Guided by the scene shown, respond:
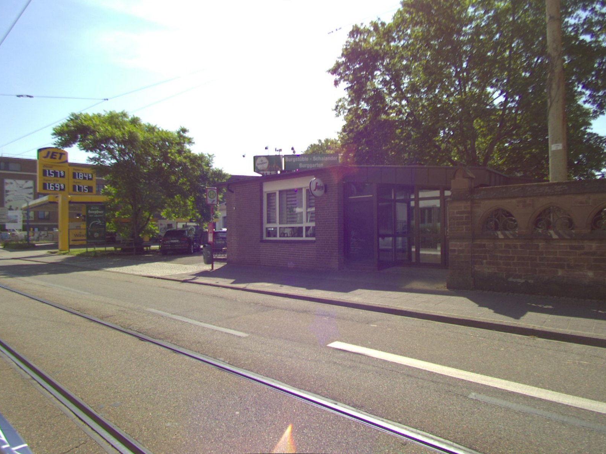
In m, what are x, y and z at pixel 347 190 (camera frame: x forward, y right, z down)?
(12.59, 1.46, -1.18)

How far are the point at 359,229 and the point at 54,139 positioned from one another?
2107 centimetres

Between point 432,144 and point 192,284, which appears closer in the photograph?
point 192,284

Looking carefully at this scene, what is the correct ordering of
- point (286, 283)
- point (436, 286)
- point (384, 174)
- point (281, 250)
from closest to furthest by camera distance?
1. point (436, 286)
2. point (286, 283)
3. point (384, 174)
4. point (281, 250)

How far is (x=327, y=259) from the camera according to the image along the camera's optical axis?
500 inches

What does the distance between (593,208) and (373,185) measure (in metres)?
5.68

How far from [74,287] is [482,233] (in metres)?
10.9

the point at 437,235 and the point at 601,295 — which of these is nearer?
the point at 601,295

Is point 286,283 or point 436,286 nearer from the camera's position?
point 436,286

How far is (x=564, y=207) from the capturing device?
7.73m

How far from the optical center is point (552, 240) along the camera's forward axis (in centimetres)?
778

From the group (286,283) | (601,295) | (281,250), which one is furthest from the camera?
(281,250)

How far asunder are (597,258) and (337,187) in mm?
7006

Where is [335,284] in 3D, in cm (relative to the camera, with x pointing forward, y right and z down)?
(1038, 87, 153)

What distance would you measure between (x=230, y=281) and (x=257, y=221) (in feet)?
12.4

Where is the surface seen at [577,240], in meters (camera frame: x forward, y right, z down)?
(7.50, 5.29, 0.26)

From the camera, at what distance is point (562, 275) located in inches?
302

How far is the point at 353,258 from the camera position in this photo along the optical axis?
12447 mm

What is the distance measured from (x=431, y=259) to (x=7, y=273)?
55.8 ft

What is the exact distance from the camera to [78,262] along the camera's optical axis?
20385mm

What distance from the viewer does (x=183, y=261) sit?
19110 millimetres

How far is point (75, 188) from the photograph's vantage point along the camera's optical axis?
2985 cm

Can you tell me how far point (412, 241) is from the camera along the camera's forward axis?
13677 mm
